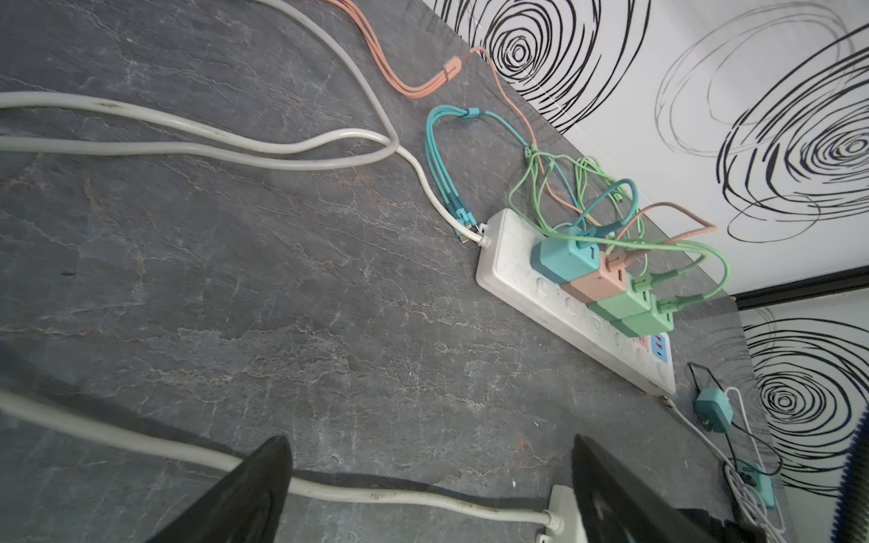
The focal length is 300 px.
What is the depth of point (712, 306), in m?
0.61
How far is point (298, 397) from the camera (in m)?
0.19
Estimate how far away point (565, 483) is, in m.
0.28
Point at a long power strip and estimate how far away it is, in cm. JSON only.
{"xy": [508, 276], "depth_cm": 27.5}
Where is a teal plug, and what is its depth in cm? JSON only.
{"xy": [713, 410], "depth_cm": 43.0}
